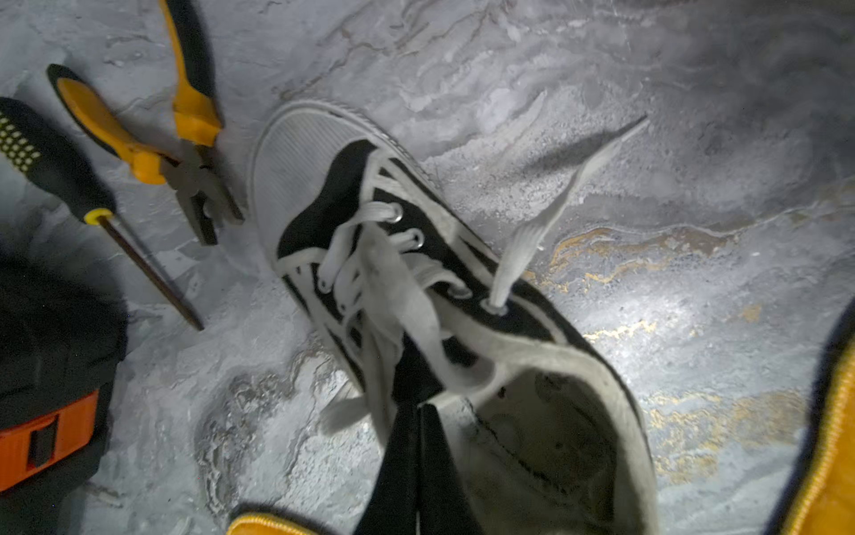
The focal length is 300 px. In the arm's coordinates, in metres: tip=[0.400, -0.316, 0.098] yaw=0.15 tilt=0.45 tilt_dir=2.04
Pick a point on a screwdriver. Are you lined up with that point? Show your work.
Screwdriver: at (67, 171)
Where the gripper would land: (440, 340)
Error right in the image ≈ -0.237 m
Error up in the image ≈ 0.097 m
Image right, in the arm's axes = (cos(yaw), sin(yaw)) = (cos(0.15), sin(0.15)) = (0.989, 0.149)
Image up, in the arm's axes = (-sin(yaw), cos(yaw)) = (-0.149, 0.989)
Move = error right × image right + error up × image up = -0.237 × (0.989, 0.149) + 0.097 × (-0.149, 0.989) = (-0.249, 0.061) m
Goal = tip + move = (0.400, -0.316) + (-0.249, 0.061) = (0.151, -0.255) m
Length of the move = √((-0.249)² + 0.061²) = 0.256 m
Lined up (within 0.02 m)? 0.256 ≥ 0.02, so no
